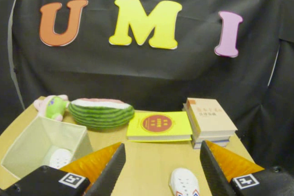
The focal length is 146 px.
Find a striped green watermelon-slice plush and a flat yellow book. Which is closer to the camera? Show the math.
Striped green watermelon-slice plush: at (101, 112), depth ~ 52.6 cm
Flat yellow book: at (159, 125), depth ~ 60.0 cm
Compare the depths: 52.6 < 60.0
Answer: striped green watermelon-slice plush
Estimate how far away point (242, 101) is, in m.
0.97
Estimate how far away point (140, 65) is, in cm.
76.3
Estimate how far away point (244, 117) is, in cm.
104.1
